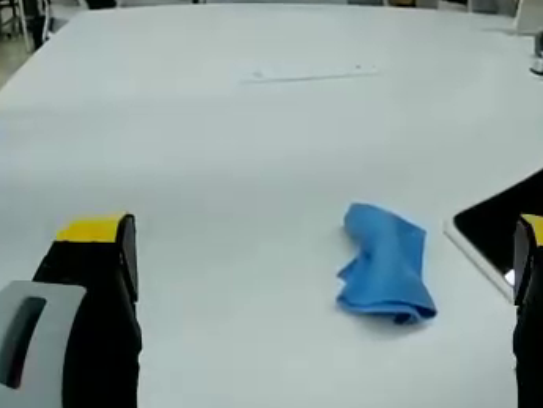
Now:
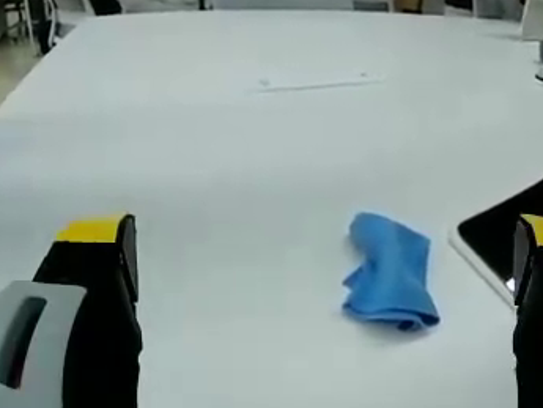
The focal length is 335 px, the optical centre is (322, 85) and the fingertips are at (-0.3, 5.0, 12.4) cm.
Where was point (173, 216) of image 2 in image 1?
[167, 208]
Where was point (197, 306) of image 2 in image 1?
[191, 300]
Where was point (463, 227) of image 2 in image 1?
[459, 218]
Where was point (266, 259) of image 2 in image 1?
[260, 251]
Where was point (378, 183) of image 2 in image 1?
[372, 174]
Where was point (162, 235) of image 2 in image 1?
[159, 230]
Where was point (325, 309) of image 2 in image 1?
[320, 303]
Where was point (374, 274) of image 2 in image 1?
[369, 266]
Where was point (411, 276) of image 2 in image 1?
[407, 268]
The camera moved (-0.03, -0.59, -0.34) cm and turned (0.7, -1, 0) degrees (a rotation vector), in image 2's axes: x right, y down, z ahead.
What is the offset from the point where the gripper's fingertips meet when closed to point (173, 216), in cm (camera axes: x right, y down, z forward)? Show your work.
Same point in image 1: (167, 208)
Lens distortion: too large to triangulate
Depth ≈ 29.0 cm
Right of the camera ≈ -14.8 cm
Down from the camera ≈ 13.1 cm
Offset = (right, down, depth) - fingertips = (-14.8, 13.1, 29.0) - (-0.3, 5.0, 12.4) = (-14.5, 8.1, 16.6) cm
Between the fingers? no
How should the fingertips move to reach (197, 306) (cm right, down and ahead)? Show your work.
Same point in image 1: (191, 300)
Lens distortion: too large to triangulate
Depth ≈ 20.6 cm
Right of the camera ≈ -9.8 cm
Down from the camera ≈ 17.3 cm
Offset = (right, down, depth) - fingertips = (-9.8, 17.3, 20.6) - (-0.3, 5.0, 12.4) = (-9.5, 12.3, 8.2) cm
Between the fingers? no
